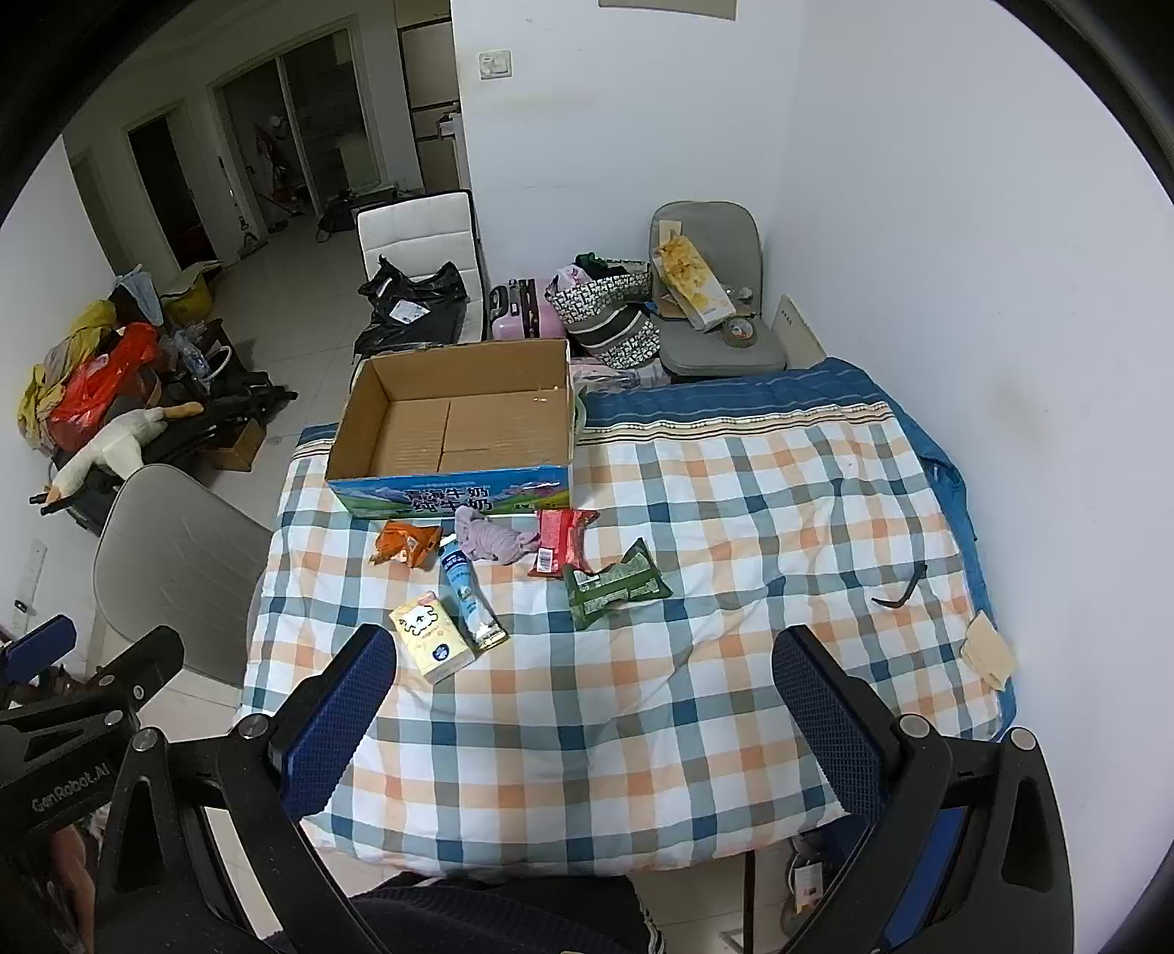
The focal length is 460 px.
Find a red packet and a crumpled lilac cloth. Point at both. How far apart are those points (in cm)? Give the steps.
Red packet: pixel (558, 542), depth ≈ 56.3 cm
Crumpled lilac cloth: pixel (492, 542), depth ≈ 56.1 cm
Gap across the image ≈ 8.3 cm
Depth gap = 56.3 − 56.1 = 0.2 cm
Total distance = √(gap across the image² + depth gap²) = √(8.3² + 0.2²) = 8.3 cm
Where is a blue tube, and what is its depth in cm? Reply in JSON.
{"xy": [469, 591], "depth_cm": 53.3}
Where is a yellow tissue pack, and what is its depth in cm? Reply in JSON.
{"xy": [431, 637], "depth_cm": 46.8}
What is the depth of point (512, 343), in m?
0.657
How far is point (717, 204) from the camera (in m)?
1.167
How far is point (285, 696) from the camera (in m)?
0.449
